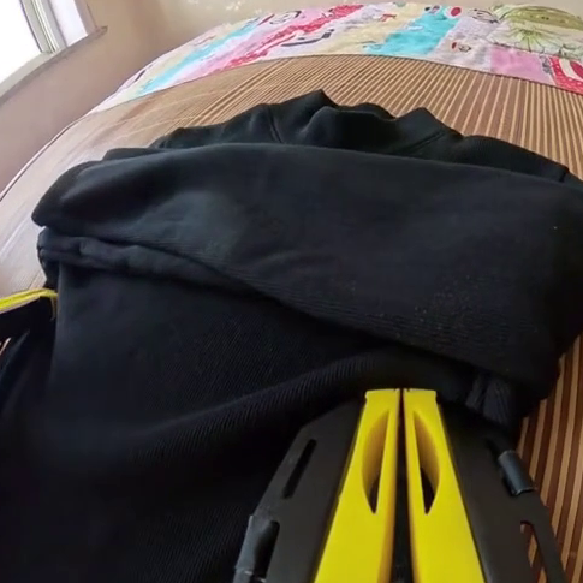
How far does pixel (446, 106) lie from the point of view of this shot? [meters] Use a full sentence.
Pixel (446, 106) is at a depth of 0.398 meters.
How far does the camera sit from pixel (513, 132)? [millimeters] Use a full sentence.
From the viewpoint of this photo, pixel (513, 132) is 335 millimeters away.
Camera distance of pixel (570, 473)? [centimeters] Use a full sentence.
Pixel (570, 473) appears at a camera distance of 11.4 centimeters.
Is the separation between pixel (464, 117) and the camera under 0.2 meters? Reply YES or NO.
NO
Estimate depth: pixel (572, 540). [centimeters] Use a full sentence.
Pixel (572, 540) appears at a camera distance of 9.1 centimeters.
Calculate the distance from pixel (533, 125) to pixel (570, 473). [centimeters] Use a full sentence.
In the real scene, pixel (533, 125) and pixel (570, 473) are separated by 41.8 centimeters, point to point.
